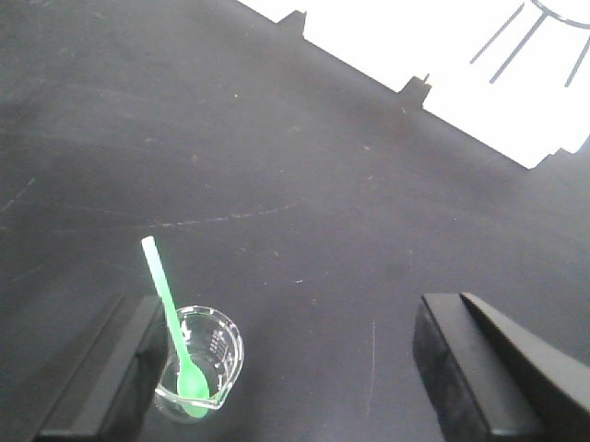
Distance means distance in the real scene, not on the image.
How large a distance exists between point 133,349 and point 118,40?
0.444 metres

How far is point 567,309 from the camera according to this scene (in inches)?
15.45

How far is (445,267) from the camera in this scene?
0.388 meters

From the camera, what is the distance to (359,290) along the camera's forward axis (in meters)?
0.355

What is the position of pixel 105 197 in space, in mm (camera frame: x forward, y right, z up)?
(350, -144, 8)

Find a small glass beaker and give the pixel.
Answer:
(207, 364)

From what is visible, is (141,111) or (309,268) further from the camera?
(141,111)

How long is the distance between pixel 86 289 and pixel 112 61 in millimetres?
242

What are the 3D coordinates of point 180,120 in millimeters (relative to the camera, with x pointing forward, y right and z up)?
(417, -103, 80)

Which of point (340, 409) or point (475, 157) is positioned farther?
point (475, 157)

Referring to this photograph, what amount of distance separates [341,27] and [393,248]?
0.236 meters

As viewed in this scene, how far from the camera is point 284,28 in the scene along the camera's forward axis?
545 millimetres

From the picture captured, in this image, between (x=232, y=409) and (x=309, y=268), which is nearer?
(x=232, y=409)

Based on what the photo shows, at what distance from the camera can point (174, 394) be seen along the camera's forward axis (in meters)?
0.246

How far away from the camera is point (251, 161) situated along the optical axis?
407 mm

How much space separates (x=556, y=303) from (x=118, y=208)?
0.369m

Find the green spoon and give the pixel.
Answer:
[172, 322]

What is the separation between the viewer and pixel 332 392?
303 millimetres

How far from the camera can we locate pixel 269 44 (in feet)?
1.708
